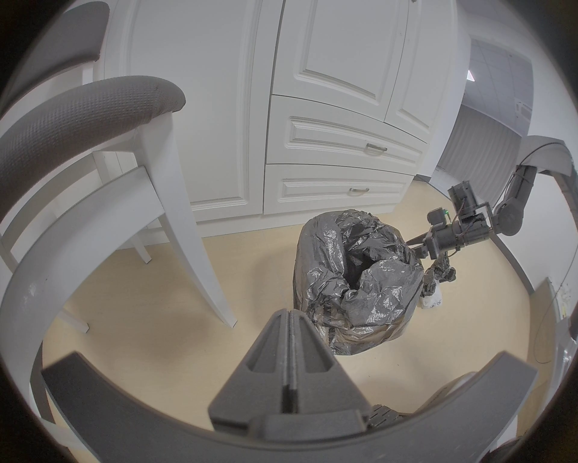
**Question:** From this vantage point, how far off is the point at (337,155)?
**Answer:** 18.3 inches.

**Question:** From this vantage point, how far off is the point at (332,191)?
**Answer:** 22.5 inches.

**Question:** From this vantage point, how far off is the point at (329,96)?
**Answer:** 12.8 inches.

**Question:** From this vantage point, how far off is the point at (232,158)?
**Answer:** 14.7 inches.

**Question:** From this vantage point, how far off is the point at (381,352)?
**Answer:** 12.4 inches.

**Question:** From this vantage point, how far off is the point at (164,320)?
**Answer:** 12.1 inches.

